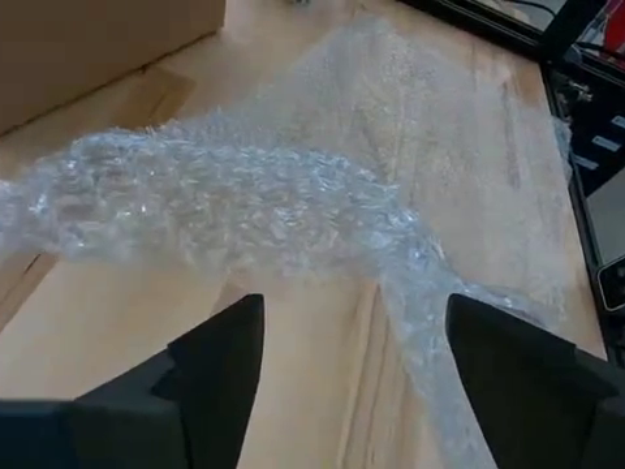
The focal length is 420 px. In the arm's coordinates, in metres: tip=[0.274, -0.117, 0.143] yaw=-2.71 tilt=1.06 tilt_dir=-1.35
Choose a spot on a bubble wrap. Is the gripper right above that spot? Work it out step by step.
Bubble wrap: at (244, 189)
Where the gripper would land: (238, 442)
Offset right in the image ≈ -0.018 m
Offset up in the image ≈ 0.173 m
Image right, in the arm's axes = (cos(yaw), sin(yaw)) = (cos(-2.71), sin(-2.71)) = (-0.908, -0.418)
Image up, in the arm's axes = (-sin(yaw), cos(yaw)) = (0.418, -0.908)
Move = offset right × image right + offset up × image up = -0.018 × (-0.908, -0.418) + 0.173 × (0.418, -0.908) = (0.089, -0.150) m
Target = tip + move = (0.274, -0.117) + (0.089, -0.150) = (0.363, -0.267) m
Length of the move = √(0.089² + (-0.150)²) = 0.174 m
Lined up (within 0.02 m)? 0.174 ≥ 0.02, so no
